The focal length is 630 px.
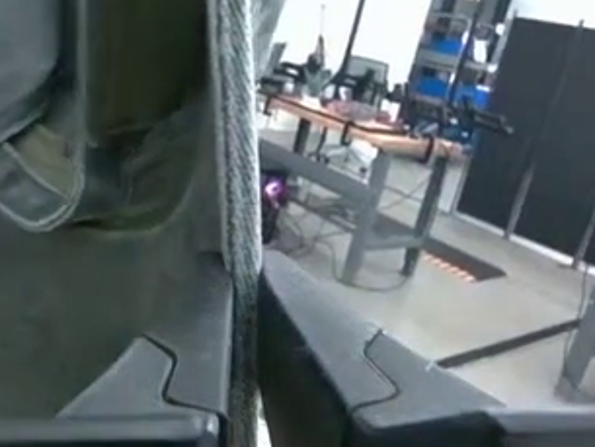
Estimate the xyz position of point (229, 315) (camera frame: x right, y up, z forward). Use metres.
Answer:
(-0.009, -0.011, 0.081)

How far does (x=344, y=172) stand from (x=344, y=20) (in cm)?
159.2

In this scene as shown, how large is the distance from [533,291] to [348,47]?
6.838 ft

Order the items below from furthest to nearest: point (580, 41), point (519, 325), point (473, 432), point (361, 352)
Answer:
point (580, 41)
point (519, 325)
point (361, 352)
point (473, 432)

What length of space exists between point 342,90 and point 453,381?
4338mm

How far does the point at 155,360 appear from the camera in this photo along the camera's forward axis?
0.219ft

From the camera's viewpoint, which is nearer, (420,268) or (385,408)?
(385,408)

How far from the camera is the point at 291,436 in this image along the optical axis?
0.083m

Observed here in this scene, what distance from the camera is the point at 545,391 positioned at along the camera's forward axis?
9.792ft

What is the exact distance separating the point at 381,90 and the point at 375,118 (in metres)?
0.397

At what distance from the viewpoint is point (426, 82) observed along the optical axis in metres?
4.610

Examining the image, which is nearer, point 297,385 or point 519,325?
point 297,385

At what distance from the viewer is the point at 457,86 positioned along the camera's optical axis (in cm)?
453.3

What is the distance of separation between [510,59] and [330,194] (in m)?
1.779

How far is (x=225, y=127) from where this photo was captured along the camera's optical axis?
9.3 cm

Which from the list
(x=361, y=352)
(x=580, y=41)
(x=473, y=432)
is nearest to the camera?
(x=473, y=432)

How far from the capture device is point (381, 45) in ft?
15.513

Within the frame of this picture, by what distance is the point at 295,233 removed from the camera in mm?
3993

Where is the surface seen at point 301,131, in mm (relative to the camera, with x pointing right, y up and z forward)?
(11, 562, 3907)

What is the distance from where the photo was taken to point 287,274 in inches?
3.77

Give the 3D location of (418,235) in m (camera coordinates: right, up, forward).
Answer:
(0.711, -0.064, 4.044)

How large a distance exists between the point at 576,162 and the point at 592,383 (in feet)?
6.113

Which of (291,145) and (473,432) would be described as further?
(291,145)
